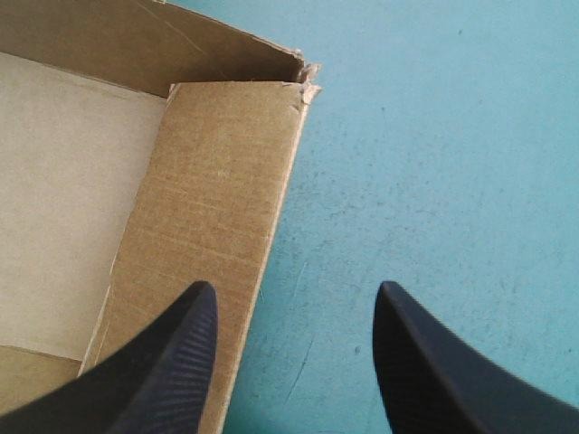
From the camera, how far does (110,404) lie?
66 millimetres

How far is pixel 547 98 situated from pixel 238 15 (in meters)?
0.243

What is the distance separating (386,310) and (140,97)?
0.246 m

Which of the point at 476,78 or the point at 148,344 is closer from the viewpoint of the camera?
the point at 148,344

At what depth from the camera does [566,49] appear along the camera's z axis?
1.167 ft

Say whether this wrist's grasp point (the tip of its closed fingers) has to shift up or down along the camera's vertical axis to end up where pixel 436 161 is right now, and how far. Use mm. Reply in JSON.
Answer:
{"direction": "up", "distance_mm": 57}

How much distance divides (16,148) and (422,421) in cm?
28.9

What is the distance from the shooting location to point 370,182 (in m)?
0.320

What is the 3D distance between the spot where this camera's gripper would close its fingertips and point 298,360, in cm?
19.3

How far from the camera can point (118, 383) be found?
0.073m

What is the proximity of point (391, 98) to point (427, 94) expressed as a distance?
0.028 meters

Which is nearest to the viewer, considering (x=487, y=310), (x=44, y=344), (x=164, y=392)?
(x=164, y=392)

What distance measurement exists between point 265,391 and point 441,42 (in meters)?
0.281

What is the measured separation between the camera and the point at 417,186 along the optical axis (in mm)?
324

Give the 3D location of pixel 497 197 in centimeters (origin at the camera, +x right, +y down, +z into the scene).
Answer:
(15.4, 0.1, 33.2)

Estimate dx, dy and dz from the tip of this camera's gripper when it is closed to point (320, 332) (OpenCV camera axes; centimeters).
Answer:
(2.0, 6.0, 18.1)

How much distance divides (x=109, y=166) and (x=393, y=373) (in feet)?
0.799

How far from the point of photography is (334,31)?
0.329 meters

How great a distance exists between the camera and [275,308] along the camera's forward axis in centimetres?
30.1

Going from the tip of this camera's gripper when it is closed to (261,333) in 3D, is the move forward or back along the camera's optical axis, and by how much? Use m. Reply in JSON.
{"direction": "forward", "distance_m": 0.176}

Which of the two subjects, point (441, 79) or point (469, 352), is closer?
point (469, 352)

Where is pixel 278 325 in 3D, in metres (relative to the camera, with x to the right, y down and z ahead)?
(-0.007, 0.087, 0.300)

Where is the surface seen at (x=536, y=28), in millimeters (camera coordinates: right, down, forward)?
(195, -132, 354)

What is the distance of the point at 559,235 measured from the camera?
0.336 meters

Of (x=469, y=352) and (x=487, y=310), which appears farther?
(x=487, y=310)

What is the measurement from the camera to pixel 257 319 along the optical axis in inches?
11.77

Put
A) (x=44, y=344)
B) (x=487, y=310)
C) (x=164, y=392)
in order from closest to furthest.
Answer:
(x=164, y=392)
(x=44, y=344)
(x=487, y=310)
